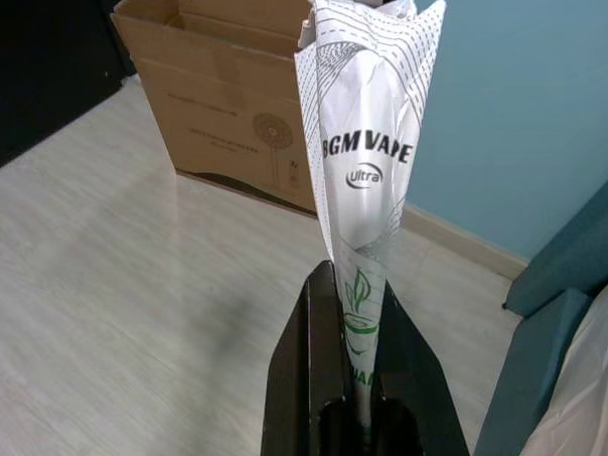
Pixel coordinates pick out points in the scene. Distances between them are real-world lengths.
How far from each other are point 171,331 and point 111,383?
13.5 centimetres

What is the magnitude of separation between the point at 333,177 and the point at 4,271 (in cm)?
103.5

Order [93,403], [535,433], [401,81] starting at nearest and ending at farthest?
[401,81]
[535,433]
[93,403]

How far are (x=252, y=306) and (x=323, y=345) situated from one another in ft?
2.621

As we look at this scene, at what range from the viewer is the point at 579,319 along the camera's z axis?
665 mm

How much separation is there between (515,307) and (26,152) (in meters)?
1.234

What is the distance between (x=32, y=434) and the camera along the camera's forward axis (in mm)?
709

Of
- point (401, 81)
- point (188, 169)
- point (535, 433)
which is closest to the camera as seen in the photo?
point (401, 81)

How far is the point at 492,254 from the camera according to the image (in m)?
0.860

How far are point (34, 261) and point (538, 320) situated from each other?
1.042 meters

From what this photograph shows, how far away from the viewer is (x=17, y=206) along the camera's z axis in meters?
0.957

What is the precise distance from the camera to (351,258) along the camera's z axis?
0.064 m

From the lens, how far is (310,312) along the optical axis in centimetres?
7.6

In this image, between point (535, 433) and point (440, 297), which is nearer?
point (535, 433)

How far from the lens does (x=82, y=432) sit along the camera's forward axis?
0.715 m

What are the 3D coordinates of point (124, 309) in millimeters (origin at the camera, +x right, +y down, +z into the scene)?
(-367, 166, 835)

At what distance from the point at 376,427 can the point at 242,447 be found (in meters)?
0.752

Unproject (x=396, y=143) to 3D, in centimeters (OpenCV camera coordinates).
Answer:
(1.5, -1.3, 6.4)

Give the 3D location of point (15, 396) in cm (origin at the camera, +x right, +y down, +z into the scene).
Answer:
(-51.7, 30.1, 73.8)

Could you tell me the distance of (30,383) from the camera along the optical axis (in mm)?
751

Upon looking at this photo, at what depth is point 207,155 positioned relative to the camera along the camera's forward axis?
2.957 feet

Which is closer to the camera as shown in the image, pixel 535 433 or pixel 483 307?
pixel 535 433

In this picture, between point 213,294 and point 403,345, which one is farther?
point 213,294
